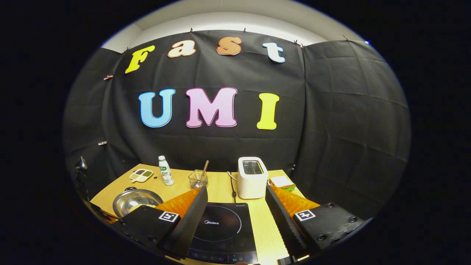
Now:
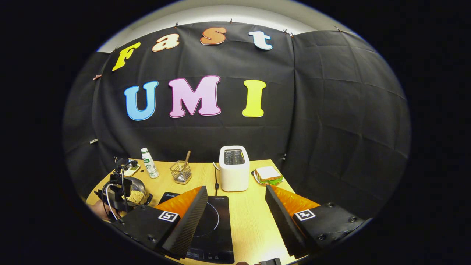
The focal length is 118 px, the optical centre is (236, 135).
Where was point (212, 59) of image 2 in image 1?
[229, 70]
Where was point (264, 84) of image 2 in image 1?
[277, 98]
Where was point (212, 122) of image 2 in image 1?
[227, 133]
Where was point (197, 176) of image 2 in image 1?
[214, 184]
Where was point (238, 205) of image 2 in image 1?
[256, 211]
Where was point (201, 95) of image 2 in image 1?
[218, 107]
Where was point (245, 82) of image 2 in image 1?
[260, 95]
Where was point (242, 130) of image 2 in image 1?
[256, 142]
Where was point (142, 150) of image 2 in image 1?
[160, 158]
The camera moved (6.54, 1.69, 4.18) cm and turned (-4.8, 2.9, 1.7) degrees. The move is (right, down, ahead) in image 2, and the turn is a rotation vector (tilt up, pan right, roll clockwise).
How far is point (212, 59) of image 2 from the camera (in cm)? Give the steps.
Same point in image 1: (229, 70)
Lens distortion: too large to triangulate
Depth by eye ~ 68.1 cm
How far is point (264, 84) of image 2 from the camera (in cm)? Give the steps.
Same point in image 1: (277, 98)
Lens distortion: too large to triangulate
Depth by eye ~ 80.5 cm
